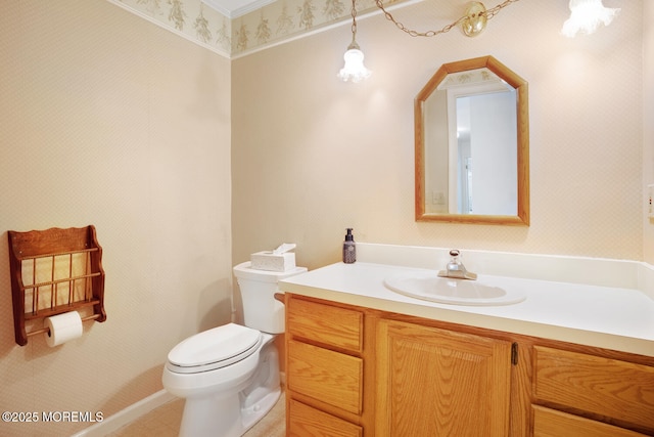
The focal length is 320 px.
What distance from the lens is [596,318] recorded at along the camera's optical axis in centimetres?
89

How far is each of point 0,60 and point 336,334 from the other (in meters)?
1.78

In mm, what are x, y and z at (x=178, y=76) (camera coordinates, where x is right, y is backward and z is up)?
(-924, -1988, 883)

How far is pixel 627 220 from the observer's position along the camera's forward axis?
1.22 metres

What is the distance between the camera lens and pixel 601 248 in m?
1.26

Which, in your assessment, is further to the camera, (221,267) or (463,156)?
(221,267)

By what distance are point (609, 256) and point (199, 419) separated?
1886mm

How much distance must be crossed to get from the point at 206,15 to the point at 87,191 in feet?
4.57

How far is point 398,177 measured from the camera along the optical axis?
5.49ft

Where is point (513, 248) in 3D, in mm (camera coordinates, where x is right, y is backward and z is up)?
(824, -1413, -131)

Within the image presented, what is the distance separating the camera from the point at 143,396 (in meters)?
1.84

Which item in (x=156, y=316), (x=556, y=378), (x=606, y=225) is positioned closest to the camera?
(x=556, y=378)

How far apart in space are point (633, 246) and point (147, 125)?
2369mm

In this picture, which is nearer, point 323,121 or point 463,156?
point 463,156

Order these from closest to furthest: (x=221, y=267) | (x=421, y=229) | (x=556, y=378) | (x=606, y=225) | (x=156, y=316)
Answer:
(x=556, y=378)
(x=606, y=225)
(x=421, y=229)
(x=156, y=316)
(x=221, y=267)

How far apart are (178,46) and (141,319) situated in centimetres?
166

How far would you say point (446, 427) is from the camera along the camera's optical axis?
3.30 ft

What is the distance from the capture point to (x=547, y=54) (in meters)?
1.33

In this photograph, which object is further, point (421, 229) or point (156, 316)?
point (156, 316)

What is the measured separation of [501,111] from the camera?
4.66 ft

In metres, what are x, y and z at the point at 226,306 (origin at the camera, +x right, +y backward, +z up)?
(-0.74, -2.34, -0.64)

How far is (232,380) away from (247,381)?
0.21 metres

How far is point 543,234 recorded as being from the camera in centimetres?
136
